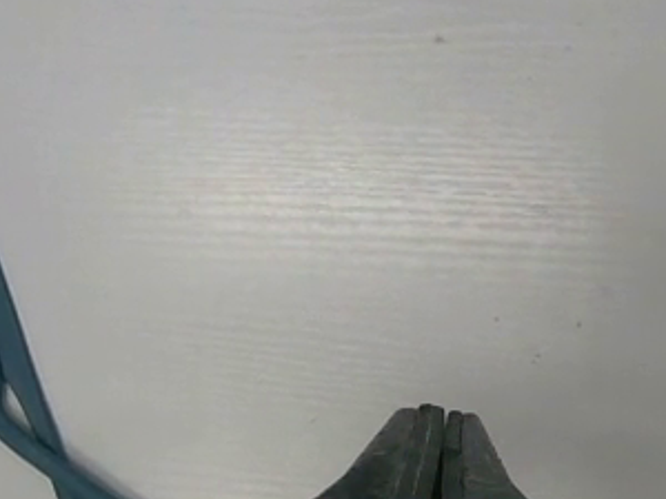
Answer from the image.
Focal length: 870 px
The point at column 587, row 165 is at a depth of 29.0 centimeters.
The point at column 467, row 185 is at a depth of 29.6 centimeters.
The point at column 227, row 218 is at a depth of 31.0 centimeters.
